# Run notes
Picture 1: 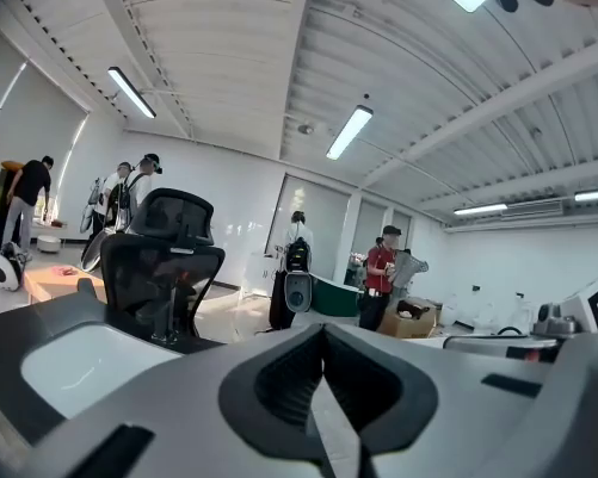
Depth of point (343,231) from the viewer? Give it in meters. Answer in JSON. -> {"result_m": 3.95}
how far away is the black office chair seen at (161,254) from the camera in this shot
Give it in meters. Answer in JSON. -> {"result_m": 0.56}
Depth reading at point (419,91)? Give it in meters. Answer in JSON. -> {"result_m": 1.28}
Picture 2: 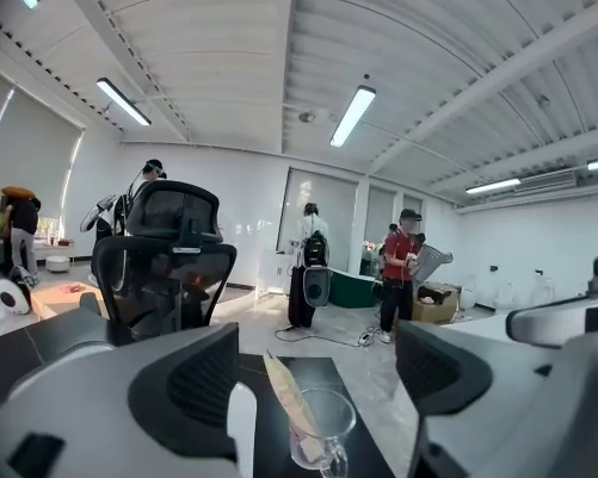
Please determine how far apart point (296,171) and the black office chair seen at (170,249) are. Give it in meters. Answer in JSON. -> {"result_m": 3.56}
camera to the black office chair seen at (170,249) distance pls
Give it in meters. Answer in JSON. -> {"result_m": 0.49}
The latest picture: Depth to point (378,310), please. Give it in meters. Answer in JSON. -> {"result_m": 2.96}
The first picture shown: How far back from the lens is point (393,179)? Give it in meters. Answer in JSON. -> {"result_m": 3.30}
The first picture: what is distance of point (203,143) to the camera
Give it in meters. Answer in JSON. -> {"result_m": 3.40}
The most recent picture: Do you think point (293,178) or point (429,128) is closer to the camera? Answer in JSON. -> {"result": "point (429,128)"}
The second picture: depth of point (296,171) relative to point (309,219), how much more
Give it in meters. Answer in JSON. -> {"result_m": 1.56}
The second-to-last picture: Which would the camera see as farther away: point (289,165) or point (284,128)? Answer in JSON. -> {"result": "point (289,165)"}
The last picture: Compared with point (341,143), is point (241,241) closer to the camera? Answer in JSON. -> {"result": false}
